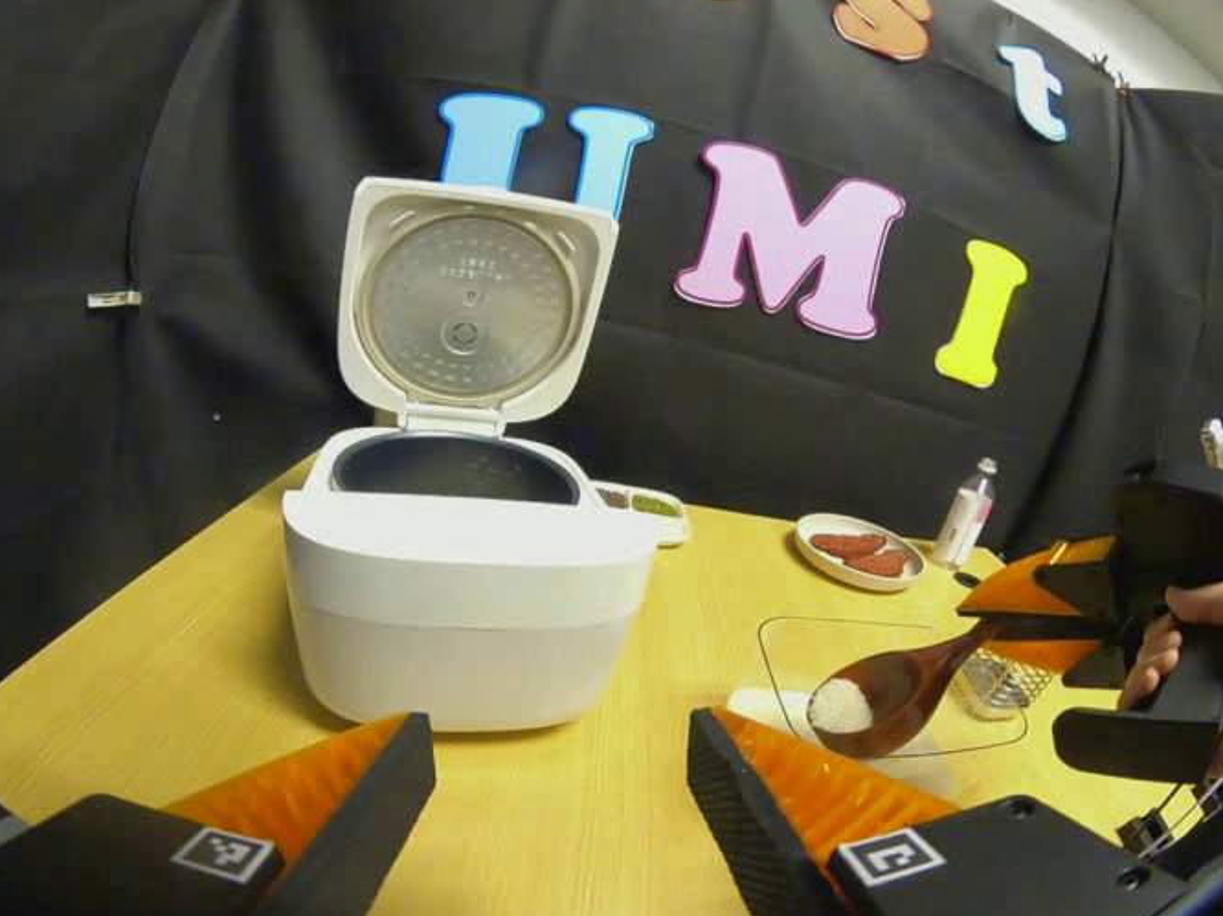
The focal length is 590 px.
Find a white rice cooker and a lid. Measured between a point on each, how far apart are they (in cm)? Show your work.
White rice cooker: at (465, 557), depth ≈ 30.0 cm
Lid: at (472, 268), depth ≈ 49.3 cm
Difference in the image plane ≈ 24.8 cm
Depth difference = 49.3 - 30.0 = 19.3 cm
Total distance = sqrt(difference in the image plane^2 + depth difference^2) = sqrt(24.8^2 + 19.3^2) = 31.4 cm
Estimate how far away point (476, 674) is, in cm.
32.7
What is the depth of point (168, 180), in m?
0.691
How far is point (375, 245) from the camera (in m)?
0.461
